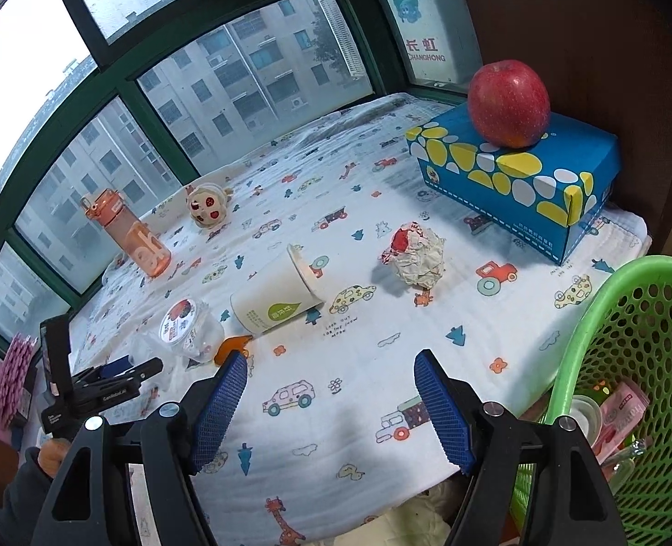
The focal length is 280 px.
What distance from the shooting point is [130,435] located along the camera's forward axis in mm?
59

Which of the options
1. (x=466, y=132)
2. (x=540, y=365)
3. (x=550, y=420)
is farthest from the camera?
(x=466, y=132)

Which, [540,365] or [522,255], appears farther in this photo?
[522,255]

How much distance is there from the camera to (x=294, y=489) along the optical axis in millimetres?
175

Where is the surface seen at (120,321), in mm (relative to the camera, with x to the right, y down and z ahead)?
(-458, 101, 469)

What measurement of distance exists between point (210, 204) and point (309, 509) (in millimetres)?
520

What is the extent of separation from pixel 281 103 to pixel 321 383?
71.3 cm

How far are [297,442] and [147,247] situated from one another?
1.590ft

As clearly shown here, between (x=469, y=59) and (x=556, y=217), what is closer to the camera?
(x=556, y=217)

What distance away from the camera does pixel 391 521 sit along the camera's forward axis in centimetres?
21.6

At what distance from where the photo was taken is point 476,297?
0.751 ft

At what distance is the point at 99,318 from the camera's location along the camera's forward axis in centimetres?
53.5

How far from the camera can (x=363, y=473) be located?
170 mm

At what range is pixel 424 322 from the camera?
0.237m

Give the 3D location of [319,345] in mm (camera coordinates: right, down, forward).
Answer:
(-16, 70, 266)

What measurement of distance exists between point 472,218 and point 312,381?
245 mm

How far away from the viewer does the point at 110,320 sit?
0.501 m

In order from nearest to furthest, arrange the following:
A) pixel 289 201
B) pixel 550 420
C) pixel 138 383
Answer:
pixel 550 420
pixel 138 383
pixel 289 201

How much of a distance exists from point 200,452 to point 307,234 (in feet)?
1.136

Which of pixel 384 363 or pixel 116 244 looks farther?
pixel 116 244

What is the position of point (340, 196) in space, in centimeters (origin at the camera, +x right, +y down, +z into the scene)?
(0.8, -11.8, 42.6)

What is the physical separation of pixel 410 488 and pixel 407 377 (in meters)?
0.090

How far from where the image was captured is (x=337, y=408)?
21.5 centimetres
